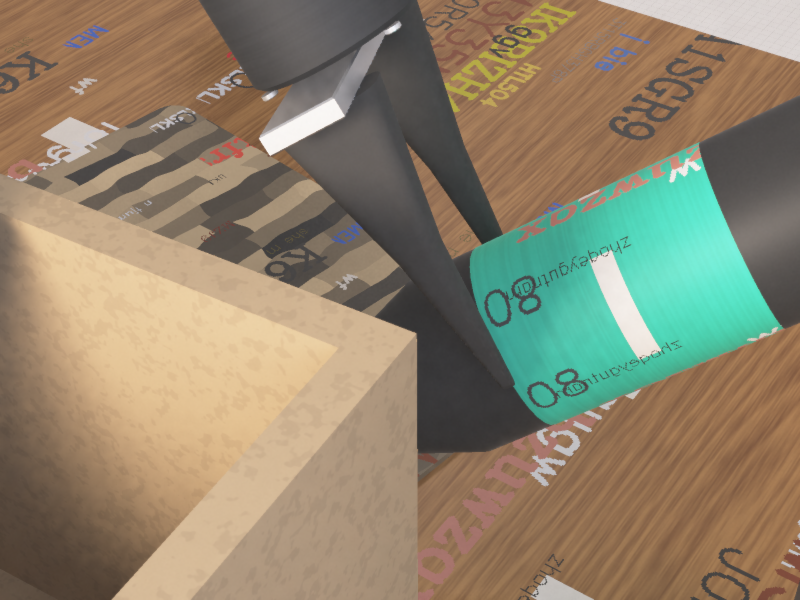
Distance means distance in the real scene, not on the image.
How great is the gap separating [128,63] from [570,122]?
234 millimetres

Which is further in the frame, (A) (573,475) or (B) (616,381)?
(A) (573,475)

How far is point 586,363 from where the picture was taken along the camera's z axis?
0.39 meters

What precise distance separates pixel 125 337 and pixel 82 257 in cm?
2.3

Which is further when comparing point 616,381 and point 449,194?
point 449,194

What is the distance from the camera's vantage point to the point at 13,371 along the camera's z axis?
14.61 inches

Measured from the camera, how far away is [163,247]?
317mm

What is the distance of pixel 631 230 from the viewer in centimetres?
38.2

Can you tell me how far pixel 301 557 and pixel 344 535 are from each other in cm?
1.9

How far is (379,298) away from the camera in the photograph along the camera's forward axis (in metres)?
0.56

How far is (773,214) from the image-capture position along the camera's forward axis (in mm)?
366

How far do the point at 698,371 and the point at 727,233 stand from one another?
170 mm

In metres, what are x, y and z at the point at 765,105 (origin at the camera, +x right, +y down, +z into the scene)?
(0.182, -0.097, 0.674)

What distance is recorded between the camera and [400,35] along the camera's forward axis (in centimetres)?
41.5

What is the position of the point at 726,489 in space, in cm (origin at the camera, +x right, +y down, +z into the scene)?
(11.7, 6.8, 48.5)

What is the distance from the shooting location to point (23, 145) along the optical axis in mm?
655

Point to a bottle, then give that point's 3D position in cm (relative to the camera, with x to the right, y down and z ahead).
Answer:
(618, 289), at (6.1, -0.3, 38.1)

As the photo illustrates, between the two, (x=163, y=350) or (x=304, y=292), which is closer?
(x=304, y=292)
